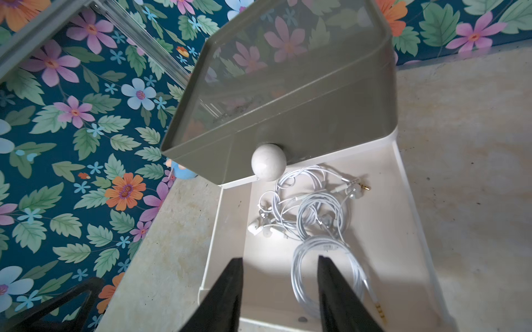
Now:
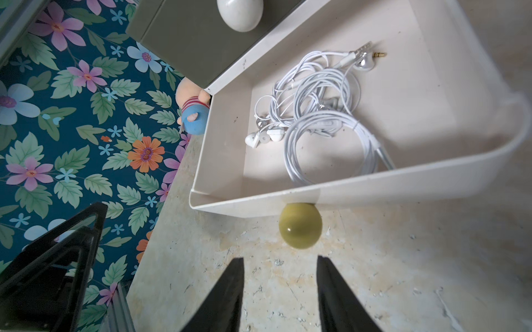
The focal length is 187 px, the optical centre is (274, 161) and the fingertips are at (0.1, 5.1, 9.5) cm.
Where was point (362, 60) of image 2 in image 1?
[353, 190]
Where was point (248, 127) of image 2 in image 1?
[249, 210]
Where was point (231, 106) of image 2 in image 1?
[237, 192]
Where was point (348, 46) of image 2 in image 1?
[341, 169]
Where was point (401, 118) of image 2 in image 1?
[382, 254]
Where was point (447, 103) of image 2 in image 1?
[417, 254]
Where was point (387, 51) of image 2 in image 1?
[371, 186]
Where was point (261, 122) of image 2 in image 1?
[264, 213]
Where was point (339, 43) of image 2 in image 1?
[334, 161]
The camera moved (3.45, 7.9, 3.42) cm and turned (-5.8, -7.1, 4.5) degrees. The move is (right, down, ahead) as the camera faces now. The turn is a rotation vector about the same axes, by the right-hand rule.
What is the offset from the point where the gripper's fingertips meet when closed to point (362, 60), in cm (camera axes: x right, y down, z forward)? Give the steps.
In image 1: (353, 190)
Lens distortion: small, but non-square pixels can throw off triangulation
Depth ≈ 15.2 cm
Right of the camera ≈ 7.2 cm
Down from the camera ≈ -7.7 cm
Offset = (right, down, depth) - fingertips = (7.2, -7.7, 15.2) - (0.1, 5.1, 9.5) = (7.1, -12.8, 5.7) cm
If I closed now, would that point be between the fingertips? no
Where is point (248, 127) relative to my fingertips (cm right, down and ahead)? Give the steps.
In image 1: (249, 210)
Lens distortion: small, but non-square pixels can throw off triangulation
Depth ≈ 23.1 cm
Right of the camera ≈ -3.1 cm
Down from the camera ≈ -4.0 cm
Offset = (right, down, depth) - fingertips = (-3.1, -4.0, 23.1) - (0.1, 5.1, 9.5) = (-3.2, -9.1, 13.6) cm
If I closed now, would that point be between the fingertips? no
